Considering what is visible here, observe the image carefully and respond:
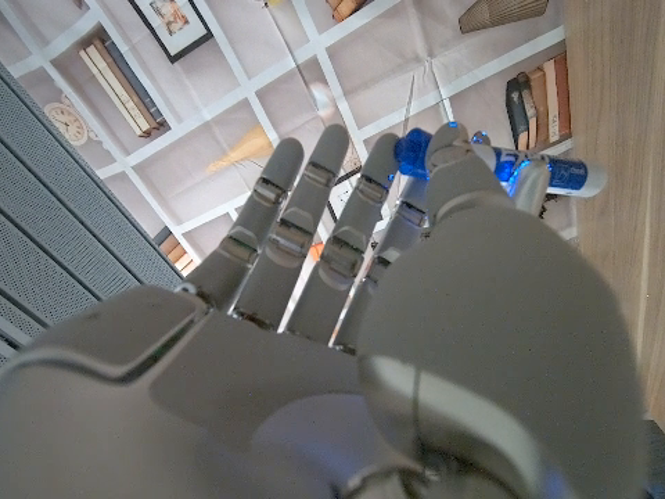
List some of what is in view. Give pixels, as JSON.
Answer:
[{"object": "pen cap", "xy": [414, 150]}]

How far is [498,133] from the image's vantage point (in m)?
0.557

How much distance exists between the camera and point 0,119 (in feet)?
3.668

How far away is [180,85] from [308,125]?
236 millimetres

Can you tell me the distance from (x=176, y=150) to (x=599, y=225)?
0.800 meters

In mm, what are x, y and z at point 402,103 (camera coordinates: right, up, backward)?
(119, 231, -541)

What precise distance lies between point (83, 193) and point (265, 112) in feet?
3.982

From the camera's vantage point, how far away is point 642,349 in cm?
57.5

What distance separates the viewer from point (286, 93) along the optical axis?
21.47 inches

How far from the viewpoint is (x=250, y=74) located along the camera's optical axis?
1.755 ft

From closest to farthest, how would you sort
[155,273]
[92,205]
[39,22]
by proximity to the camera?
1. [39,22]
2. [92,205]
3. [155,273]

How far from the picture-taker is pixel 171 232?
0.700 metres

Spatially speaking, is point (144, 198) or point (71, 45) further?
point (144, 198)

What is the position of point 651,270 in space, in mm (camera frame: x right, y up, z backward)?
(479, -30, -478)

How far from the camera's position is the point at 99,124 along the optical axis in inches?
23.46

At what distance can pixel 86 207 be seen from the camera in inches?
51.29

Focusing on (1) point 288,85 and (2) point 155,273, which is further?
(2) point 155,273

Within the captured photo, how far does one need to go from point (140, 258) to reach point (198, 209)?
1.015 metres
